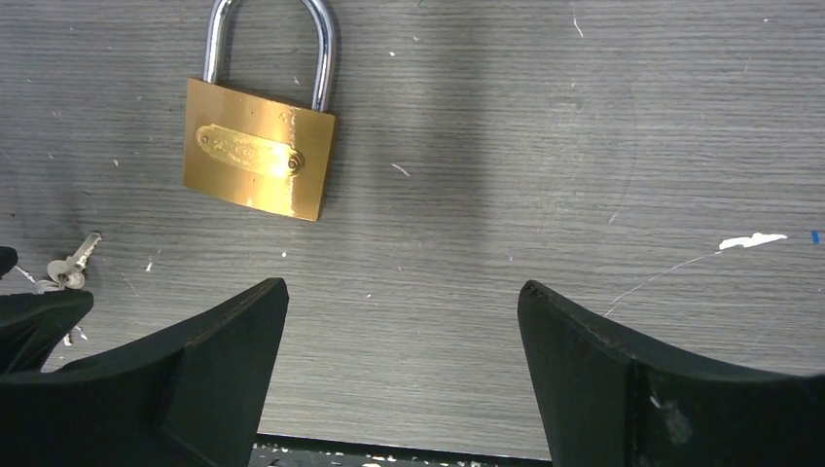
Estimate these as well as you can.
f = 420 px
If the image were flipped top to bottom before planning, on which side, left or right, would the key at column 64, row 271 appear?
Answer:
Left.
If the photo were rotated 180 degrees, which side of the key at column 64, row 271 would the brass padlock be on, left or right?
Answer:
Left.
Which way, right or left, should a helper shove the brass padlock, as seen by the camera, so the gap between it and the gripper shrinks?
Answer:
Right.
